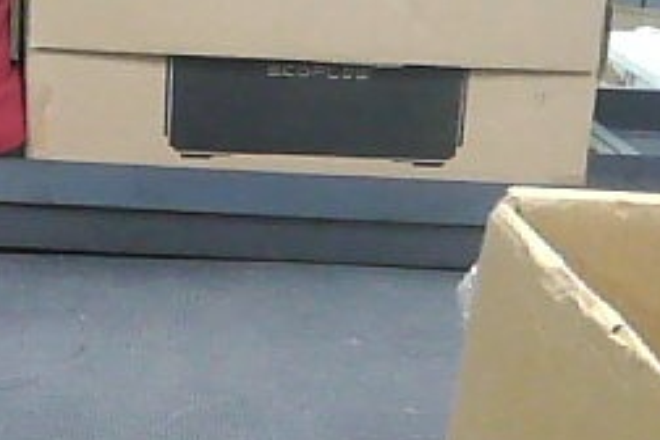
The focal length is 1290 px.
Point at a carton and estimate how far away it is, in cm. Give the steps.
Location: (226, 27)
Edge pixels: (28, 17), (601, 43)
Apparent size = √((601 - 28)² + (43 - 17)²) = 574 px
True size ≈ 45.7 cm
Depth = focal length × true size / apparent size = 1290 × 45.7 / 574 = 102.7 cm
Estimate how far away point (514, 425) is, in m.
0.51
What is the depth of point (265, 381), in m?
0.86
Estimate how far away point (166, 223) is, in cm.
107.0
